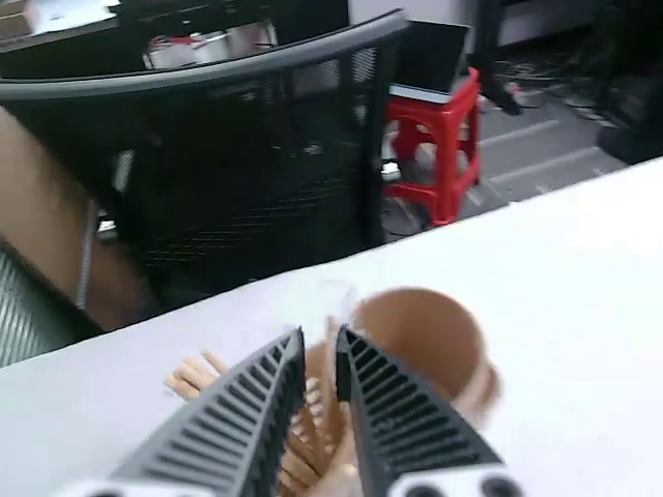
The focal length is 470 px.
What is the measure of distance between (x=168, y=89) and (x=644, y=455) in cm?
53.0

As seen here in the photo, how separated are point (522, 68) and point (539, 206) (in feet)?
6.938

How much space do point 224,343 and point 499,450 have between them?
26.5cm

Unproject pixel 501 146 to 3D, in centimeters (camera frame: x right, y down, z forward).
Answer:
(69.6, -42.2, 192.2)

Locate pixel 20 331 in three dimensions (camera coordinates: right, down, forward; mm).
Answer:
(-696, 184, 1046)

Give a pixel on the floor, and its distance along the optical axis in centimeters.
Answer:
(548,146), 188.2 centimeters

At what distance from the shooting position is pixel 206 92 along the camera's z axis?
523 mm

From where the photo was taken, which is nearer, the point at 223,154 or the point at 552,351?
the point at 552,351

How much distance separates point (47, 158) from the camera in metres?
1.302

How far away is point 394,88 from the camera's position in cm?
141.3

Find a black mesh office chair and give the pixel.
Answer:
[248,175]

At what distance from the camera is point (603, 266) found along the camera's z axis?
1.563ft

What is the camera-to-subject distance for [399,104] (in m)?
1.431

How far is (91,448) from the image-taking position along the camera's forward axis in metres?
0.404

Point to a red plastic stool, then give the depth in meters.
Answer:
[439,135], 1.425 meters

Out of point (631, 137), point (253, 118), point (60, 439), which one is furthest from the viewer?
point (631, 137)

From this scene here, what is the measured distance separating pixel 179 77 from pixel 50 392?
33.5cm

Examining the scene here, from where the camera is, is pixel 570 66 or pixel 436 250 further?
pixel 570 66

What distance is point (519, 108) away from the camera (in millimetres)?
2083

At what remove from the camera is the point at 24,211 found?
3.673 ft

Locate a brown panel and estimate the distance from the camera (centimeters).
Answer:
(41,229), 116.6 centimeters
